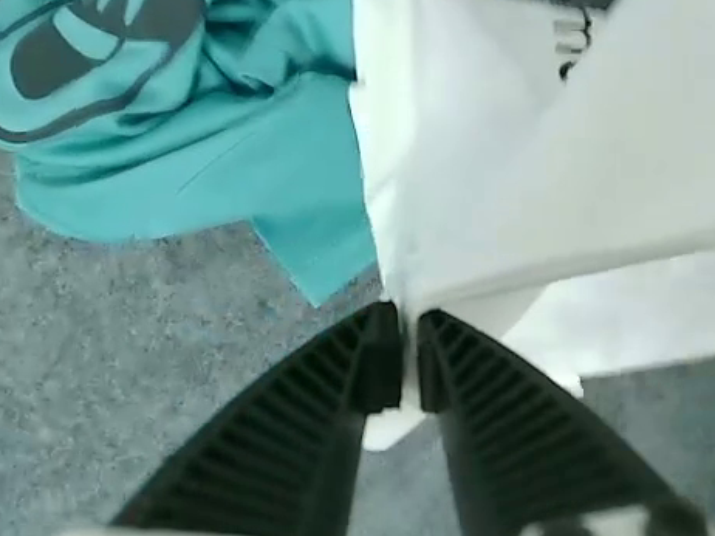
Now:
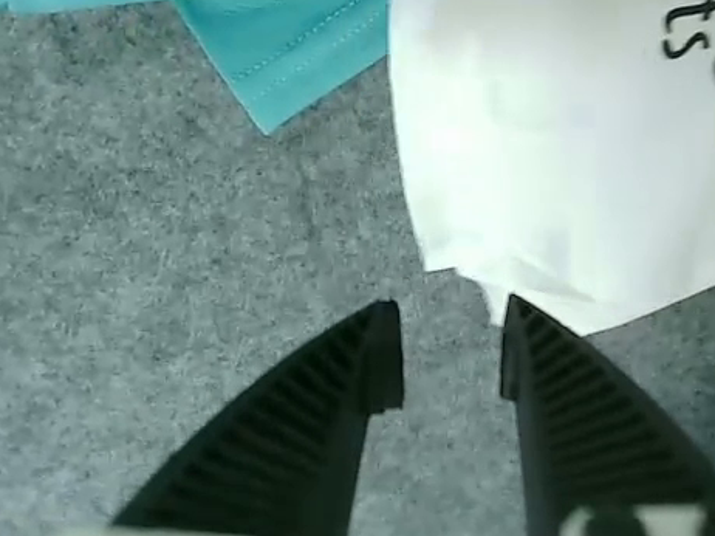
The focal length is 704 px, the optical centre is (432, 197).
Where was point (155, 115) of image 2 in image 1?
[237, 301]
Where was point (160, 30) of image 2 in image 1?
[240, 239]
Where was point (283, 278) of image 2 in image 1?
hidden
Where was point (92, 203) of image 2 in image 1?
[192, 373]
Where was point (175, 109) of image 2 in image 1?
[252, 294]
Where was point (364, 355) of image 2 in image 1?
on the gripper
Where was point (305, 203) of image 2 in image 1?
hidden
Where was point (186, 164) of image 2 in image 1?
[261, 337]
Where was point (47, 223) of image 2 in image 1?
[159, 392]
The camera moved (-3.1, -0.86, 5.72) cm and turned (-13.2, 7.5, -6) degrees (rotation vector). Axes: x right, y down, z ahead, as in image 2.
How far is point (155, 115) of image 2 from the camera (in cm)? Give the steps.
In image 1: (237, 301)
Lens distortion: small
Corrected for the turn = (237, 301) rotated by (13.2, -7.5, 6) degrees = (133, 112)
Shift in x = 133 − 155 = -22 px
Pixels from centre = 133 − 432 = -299 px
Depth = (focal length × move right − pixels from centre × move ahead) ÷ shift = (704 × (-3.1) − (-299) × 5.72) ÷ (-22) = (-2182.4 − (-1710.28)) ÷ (-22) = -472.12 ÷ (-22) = 21.5 cm
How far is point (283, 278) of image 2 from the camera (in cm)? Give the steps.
In image 1: hidden, so can't triangulate
Depth by eye ≈ 22.8 cm
